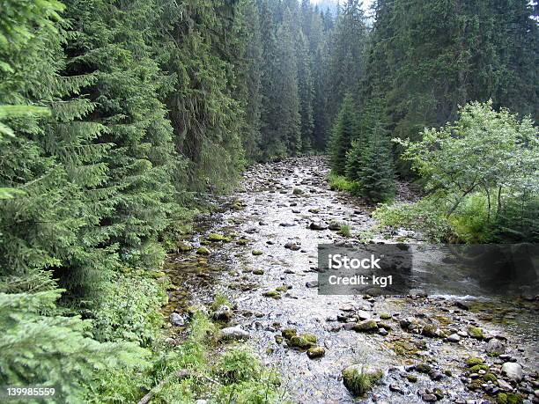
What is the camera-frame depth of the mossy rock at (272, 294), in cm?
735.2
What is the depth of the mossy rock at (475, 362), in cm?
514.8
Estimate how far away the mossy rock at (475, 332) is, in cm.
588.5
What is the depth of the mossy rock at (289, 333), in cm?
591.6
